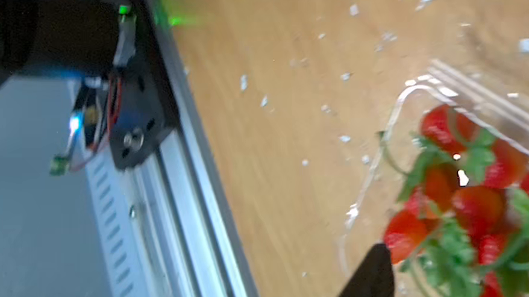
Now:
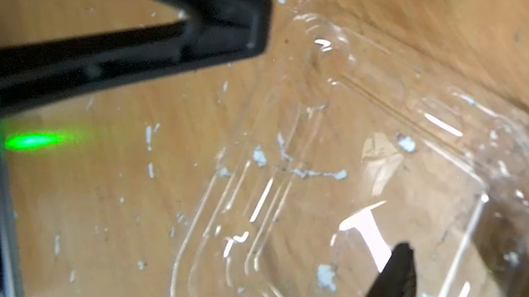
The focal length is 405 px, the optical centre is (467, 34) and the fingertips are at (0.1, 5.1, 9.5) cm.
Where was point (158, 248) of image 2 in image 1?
[364, 61]
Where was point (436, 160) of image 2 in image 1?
out of view
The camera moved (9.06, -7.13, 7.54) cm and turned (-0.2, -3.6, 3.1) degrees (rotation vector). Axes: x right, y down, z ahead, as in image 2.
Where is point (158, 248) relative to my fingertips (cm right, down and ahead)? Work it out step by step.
In image 1: (364, 61)
Lens distortion: small
Corrected for the turn = (364, 61) rotated by (0.2, 3.6, -3.1) degrees = (392, 64)
Parallax in x = 392 - 158 = 234 px
Pixels from centre = 392 - 467 = -75 px
Depth = (focal length · move right - pixels from centre · move ahead) / parallax = (405 · 9.06 - (-75) · 7.54) / 234 = (3669.3 - (-565.5)) / 234 = 4234.8 / 234 = 18.1 cm
Right of the camera ≈ -13.9 cm
Down from the camera ≈ 8.9 cm
From the fingertips = (right, down, depth) - fingertips = (-13.9, 8.9, 18.1) - (0.1, 5.1, 9.5) = (-14.0, 3.8, 8.6) cm
Would the fingertips close on that exact spot? no
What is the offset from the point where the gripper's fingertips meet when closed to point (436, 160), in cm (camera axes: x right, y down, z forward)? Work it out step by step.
In image 1: out of view, so can't triangulate
Depth by eye ≈ 11.6 cm
Right of the camera ≈ -0.9 cm
Down from the camera ≈ 3.4 cm
From the fingertips = (right, down, depth) - fingertips = (-0.9, 3.4, 11.6) - (0.1, 5.1, 9.5) = (-1.0, -1.7, 2.1) cm
Would the fingertips close on that exact spot? no
